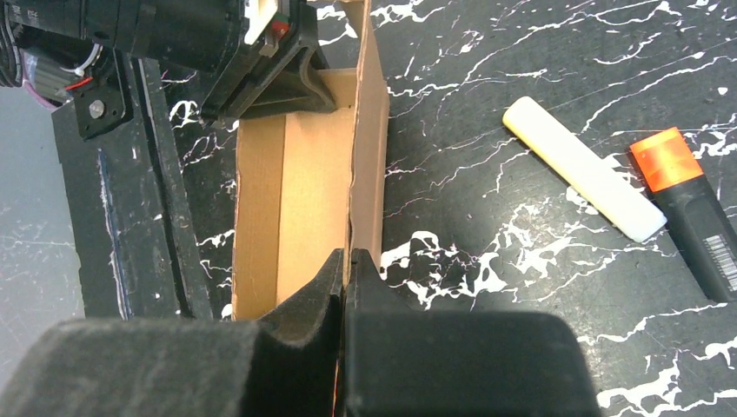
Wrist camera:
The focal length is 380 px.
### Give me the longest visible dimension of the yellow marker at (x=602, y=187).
11.7 centimeters

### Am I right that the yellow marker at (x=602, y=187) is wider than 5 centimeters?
no

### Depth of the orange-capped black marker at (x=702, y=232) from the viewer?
21.8 centimeters

